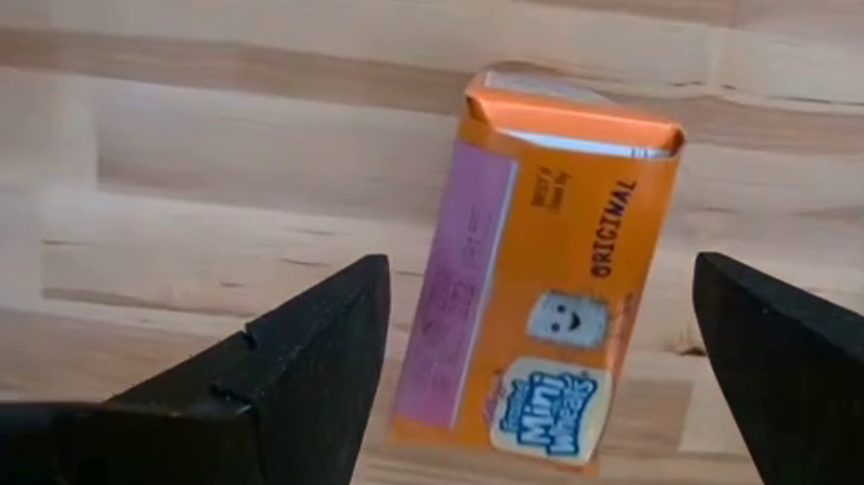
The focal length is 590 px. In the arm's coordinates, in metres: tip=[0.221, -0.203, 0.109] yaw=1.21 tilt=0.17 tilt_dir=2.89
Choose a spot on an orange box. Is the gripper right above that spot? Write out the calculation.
Orange box: pixel (564, 165)
Where the gripper would land: (549, 276)
Offset right in the image ~ 0.001 m
Offset up in the image ~ 0.022 m
Image right, in the arm's axes = (cos(yaw), sin(yaw)) = (cos(1.21), sin(1.21)) = (0.353, 0.936)
Image up, in the arm's axes = (-sin(yaw), cos(yaw)) = (-0.936, 0.353)
Move = offset right * image right + offset up * image up = 0.001 * (0.353, 0.936) + 0.022 * (-0.936, 0.353) = (-0.020, 0.009) m
Target = tip + move = (0.221, -0.203) + (-0.020, 0.009) = (0.201, -0.194) m
Length of the move = sqrt((-0.020)**2 + 0.009**2) = 0.022 m
Lined up (within 0.02 m)? 0.022 >= 0.02, so no
